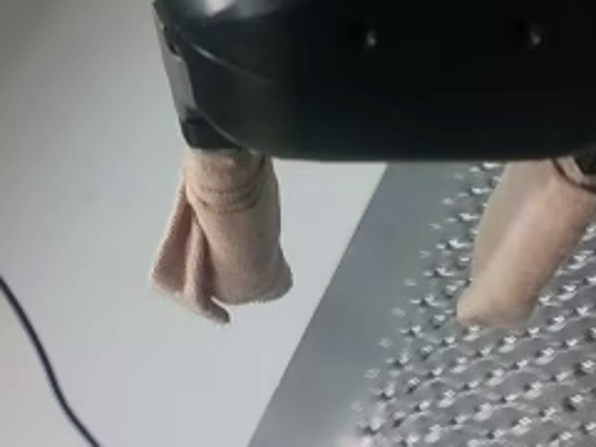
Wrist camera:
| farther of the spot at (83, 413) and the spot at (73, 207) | the spot at (73, 207) |
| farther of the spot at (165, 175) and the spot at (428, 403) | the spot at (165, 175) |
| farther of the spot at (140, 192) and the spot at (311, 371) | the spot at (140, 192) |
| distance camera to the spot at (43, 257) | 54.1 centimetres |
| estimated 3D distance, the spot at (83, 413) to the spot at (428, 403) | 20.8 centimetres |
